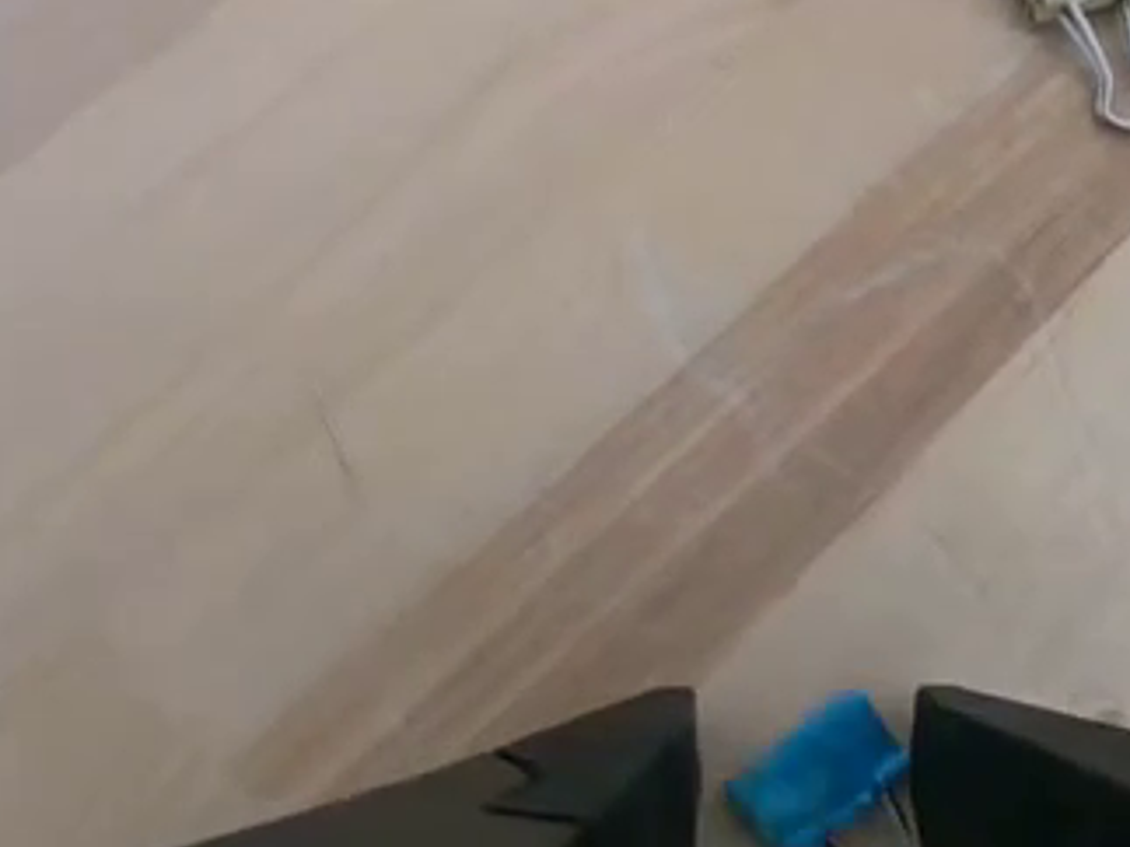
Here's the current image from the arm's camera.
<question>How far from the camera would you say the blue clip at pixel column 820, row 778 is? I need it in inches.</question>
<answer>3.9 in</answer>
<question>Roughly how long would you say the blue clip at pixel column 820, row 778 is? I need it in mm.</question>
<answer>15 mm</answer>
